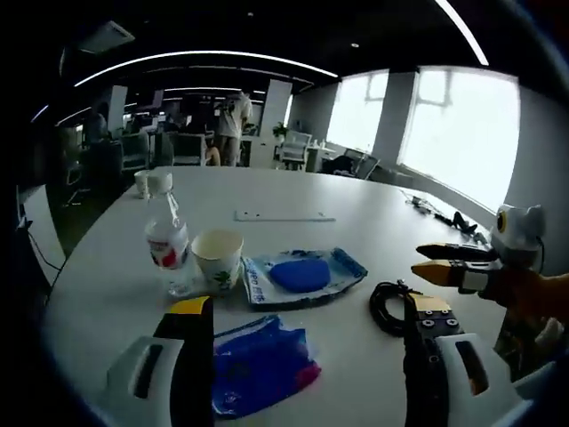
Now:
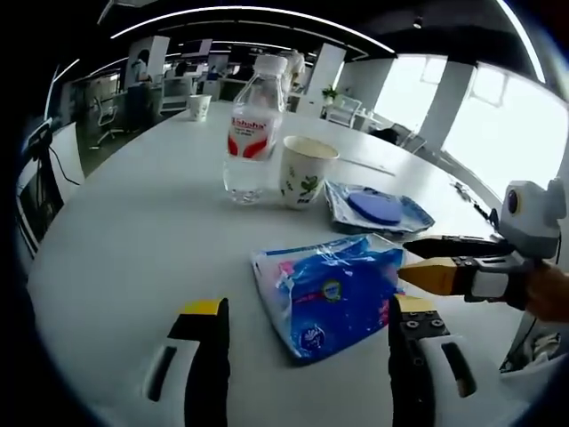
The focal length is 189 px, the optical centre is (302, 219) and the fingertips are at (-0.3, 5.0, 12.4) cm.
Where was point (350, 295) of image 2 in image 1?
[261, 370]
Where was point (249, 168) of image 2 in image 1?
[171, 273]
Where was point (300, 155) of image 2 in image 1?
[203, 259]
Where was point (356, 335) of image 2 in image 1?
[273, 399]
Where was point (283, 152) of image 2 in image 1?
[194, 254]
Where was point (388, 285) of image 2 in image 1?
[301, 357]
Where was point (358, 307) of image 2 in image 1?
[271, 378]
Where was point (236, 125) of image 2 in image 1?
[150, 244]
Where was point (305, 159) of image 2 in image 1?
[208, 262]
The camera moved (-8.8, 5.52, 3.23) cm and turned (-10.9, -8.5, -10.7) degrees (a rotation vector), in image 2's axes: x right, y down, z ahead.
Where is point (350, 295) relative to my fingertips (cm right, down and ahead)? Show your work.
In image 1: (261, 370)
Lens distortion: too large to triangulate
Estimated depth: about 14.6 cm
Right of the camera: about 4.1 cm
Down from the camera: about 6.4 cm
From the fingertips = (right, down, depth) - fingertips = (4.1, 6.4, 14.6) - (-0.3, 5.0, 12.4) = (4.4, 1.4, 2.2) cm
Would the fingertips close on that exact spot? no
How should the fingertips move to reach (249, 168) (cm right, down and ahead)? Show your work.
In image 1: (171, 273)
Lens distortion: too large to triangulate
Estimated depth: about 19.2 cm
Right of the camera: about -5.7 cm
Down from the camera: about -5.5 cm
From the fingertips = (right, down, depth) - fingertips = (-5.7, -5.5, 19.2) - (-0.3, 5.0, 12.4) = (-5.4, -10.5, 6.8) cm
Would the fingertips close on that exact spot? no
